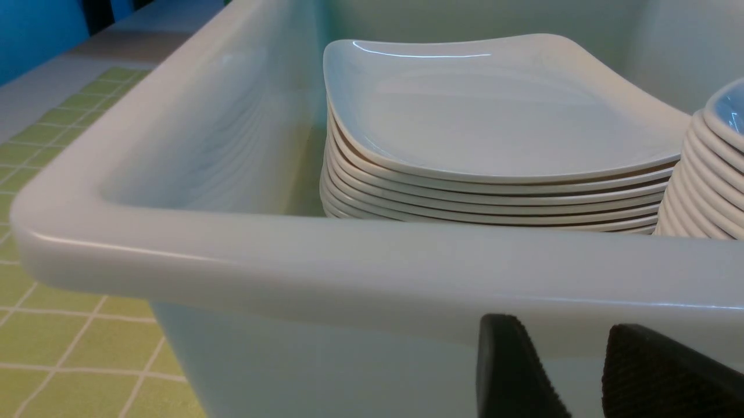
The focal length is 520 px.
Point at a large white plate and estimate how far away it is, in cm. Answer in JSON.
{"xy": [507, 111], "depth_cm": 37.8}
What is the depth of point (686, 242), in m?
0.136
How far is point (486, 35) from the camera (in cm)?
53.0
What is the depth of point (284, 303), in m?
0.136
